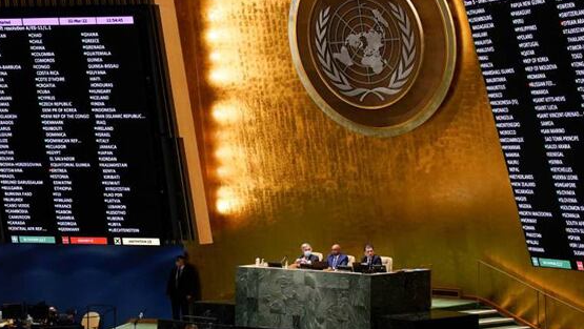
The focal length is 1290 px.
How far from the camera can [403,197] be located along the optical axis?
21.0 metres

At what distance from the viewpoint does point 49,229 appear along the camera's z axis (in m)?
20.6

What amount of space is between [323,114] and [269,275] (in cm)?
359

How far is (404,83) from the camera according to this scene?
20.6 m

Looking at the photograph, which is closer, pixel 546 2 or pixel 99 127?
pixel 546 2

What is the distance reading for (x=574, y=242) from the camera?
1630 centimetres

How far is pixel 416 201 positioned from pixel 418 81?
6.53ft

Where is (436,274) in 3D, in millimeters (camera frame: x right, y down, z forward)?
(2349, 1801, 20882)

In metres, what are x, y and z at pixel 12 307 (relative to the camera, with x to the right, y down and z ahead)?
(-5.14, 2.63, 23.81)

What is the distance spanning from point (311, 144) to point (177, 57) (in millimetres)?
3046

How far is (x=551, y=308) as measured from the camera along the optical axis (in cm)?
1936

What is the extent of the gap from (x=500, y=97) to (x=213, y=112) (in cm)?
776

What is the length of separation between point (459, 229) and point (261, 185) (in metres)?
4.08

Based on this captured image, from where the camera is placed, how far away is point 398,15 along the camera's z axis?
2037 centimetres

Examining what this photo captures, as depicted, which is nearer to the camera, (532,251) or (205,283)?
(532,251)

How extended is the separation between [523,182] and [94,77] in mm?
6878

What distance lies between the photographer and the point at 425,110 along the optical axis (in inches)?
802

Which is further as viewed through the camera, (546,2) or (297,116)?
(297,116)

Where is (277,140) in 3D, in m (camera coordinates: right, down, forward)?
(-0.26, -0.42, 22.39)

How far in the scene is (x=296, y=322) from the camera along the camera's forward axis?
1893cm

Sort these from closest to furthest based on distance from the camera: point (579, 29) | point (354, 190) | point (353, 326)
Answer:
point (579, 29) < point (353, 326) < point (354, 190)

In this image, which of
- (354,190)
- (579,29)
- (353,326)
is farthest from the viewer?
(354,190)

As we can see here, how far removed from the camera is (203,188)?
2149 centimetres
